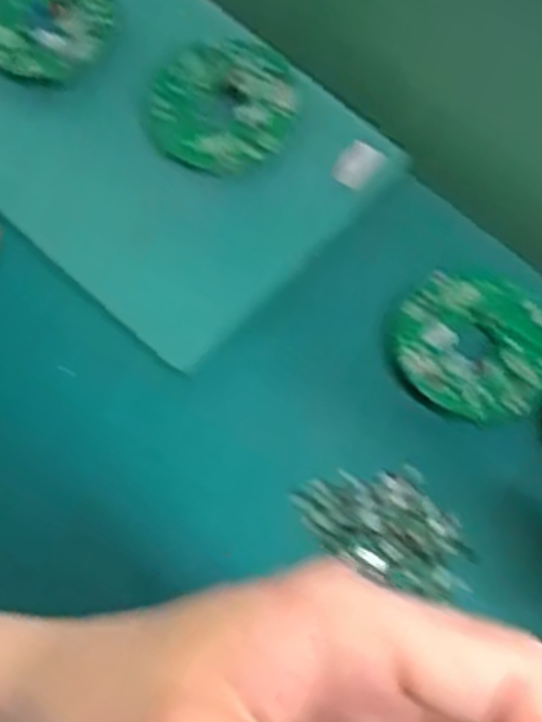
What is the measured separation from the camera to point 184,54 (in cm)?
47.5

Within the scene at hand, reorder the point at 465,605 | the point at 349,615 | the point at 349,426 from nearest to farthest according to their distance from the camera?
the point at 349,615 → the point at 465,605 → the point at 349,426

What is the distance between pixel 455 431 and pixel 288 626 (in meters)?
0.26

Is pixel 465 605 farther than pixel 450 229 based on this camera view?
No

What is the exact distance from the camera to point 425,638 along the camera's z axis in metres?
0.20

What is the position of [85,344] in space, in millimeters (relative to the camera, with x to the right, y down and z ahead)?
(-79, -7, 429)

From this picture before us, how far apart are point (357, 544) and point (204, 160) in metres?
0.18

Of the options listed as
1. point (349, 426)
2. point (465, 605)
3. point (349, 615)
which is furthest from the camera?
point (349, 426)

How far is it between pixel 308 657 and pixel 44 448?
247mm

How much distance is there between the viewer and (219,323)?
44.0cm

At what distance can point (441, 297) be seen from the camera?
0.44 metres

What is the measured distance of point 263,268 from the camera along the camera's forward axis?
1.478ft

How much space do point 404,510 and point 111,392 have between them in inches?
5.16

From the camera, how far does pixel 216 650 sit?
191mm

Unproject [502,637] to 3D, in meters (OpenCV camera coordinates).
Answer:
(0.046, 0.055, 0.200)

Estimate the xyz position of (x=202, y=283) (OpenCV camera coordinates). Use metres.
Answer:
(-0.030, -0.033, 0.443)

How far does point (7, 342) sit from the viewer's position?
1.389 ft

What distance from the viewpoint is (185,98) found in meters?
0.47

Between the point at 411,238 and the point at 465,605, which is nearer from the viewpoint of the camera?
the point at 465,605

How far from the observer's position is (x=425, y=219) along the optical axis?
467 millimetres

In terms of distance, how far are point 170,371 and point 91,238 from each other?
66mm

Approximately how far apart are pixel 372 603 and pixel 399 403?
0.818ft

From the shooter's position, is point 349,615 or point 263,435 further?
point 263,435
